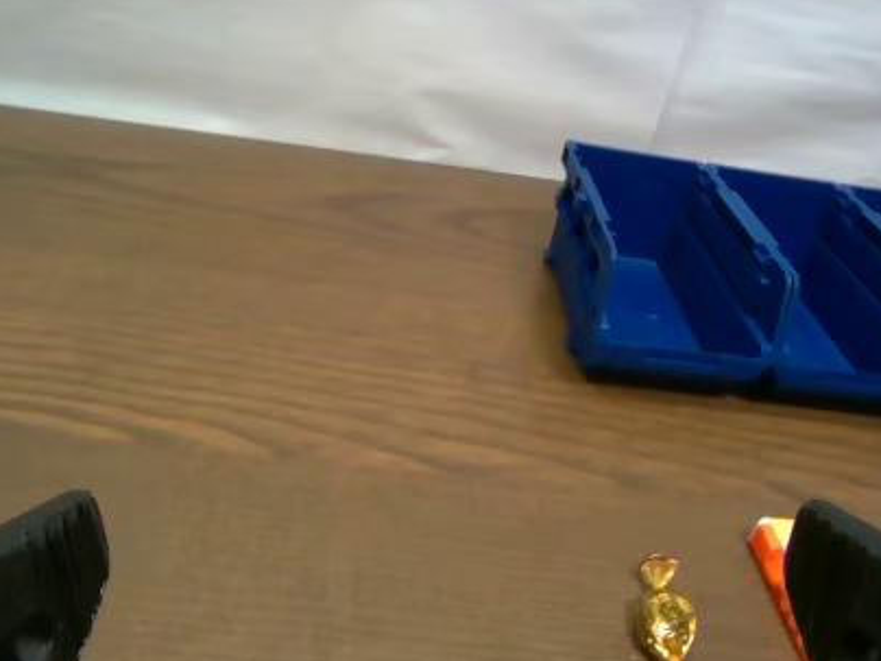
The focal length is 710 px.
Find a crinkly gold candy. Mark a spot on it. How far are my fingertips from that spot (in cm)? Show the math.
Where the fingertips would meet: at (433, 542), depth ~ 9.6 cm
Crinkly gold candy: at (666, 609), depth ~ 28.0 cm
Forward = object depth - fingertip depth = 28.0 - 9.6 = 18.4 cm
Right of the fingertips ~ 9.3 cm
Down from the fingertips ~ 9.5 cm
Distance = sqrt(forward**2 + right**2 + down**2) = sqrt(18.4**2 + 9.3**2 + 9.5**2) = 22.7 cm
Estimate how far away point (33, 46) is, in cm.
56.0
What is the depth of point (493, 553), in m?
0.296
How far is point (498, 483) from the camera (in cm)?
33.0
